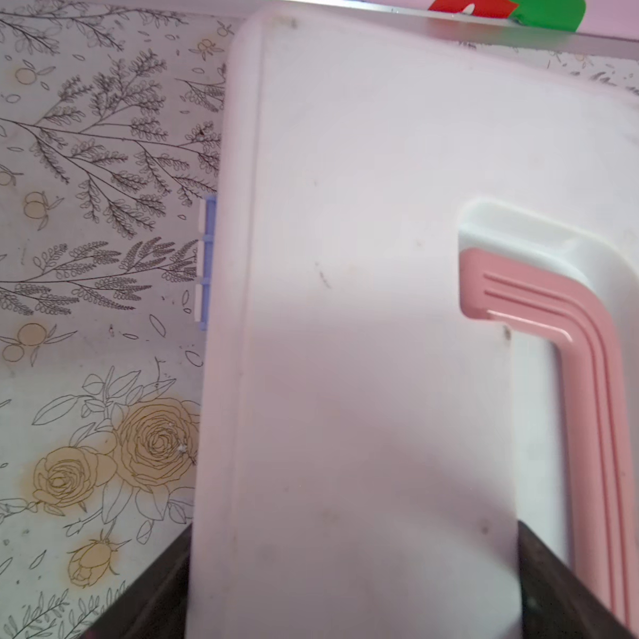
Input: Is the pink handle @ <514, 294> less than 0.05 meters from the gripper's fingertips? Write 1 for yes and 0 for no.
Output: 0
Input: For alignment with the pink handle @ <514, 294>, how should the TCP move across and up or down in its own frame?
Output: right 0.045 meters, up 0.052 meters
